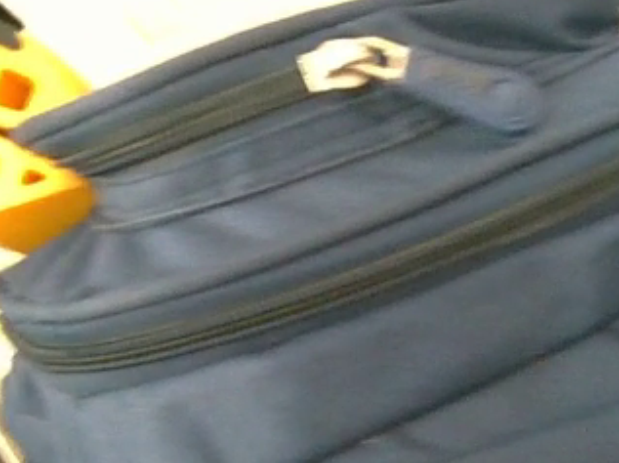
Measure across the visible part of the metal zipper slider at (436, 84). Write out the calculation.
Real size ≈ 4.9 cm
Edges: (302, 56), (541, 106)
Size in the image = √((541 - 302)² + (106 - 56)²) = 244 px
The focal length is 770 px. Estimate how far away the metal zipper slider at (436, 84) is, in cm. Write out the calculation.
Depth = focal length · real size / size in the image = 770 · 4.9 / 244 = 15.5 cm
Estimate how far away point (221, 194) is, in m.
0.159
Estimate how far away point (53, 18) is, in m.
0.709
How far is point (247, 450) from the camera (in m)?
0.158
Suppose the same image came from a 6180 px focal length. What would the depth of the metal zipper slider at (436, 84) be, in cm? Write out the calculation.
Depth = focal length · real size / size in the image = 6180 · 4.9 / 244 = 124.1 cm
